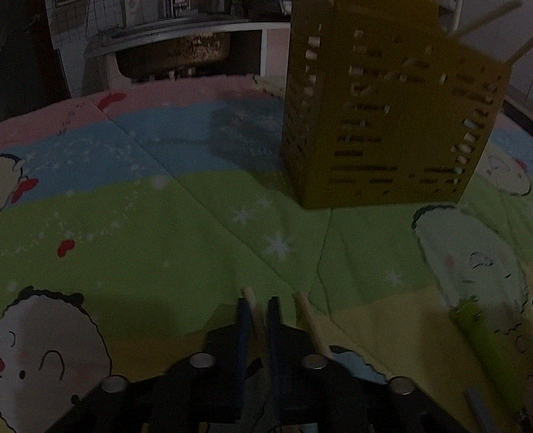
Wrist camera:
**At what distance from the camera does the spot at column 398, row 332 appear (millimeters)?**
129

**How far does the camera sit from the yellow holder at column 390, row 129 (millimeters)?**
155

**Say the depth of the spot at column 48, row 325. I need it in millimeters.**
116

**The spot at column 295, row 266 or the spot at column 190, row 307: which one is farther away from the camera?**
spot at column 295, row 266

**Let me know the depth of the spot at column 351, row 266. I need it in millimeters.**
157

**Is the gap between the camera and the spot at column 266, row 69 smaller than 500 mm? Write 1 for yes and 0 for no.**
0

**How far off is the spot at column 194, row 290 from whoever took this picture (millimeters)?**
142

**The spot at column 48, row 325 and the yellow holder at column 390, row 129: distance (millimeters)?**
232

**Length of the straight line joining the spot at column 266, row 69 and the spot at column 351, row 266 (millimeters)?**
1063

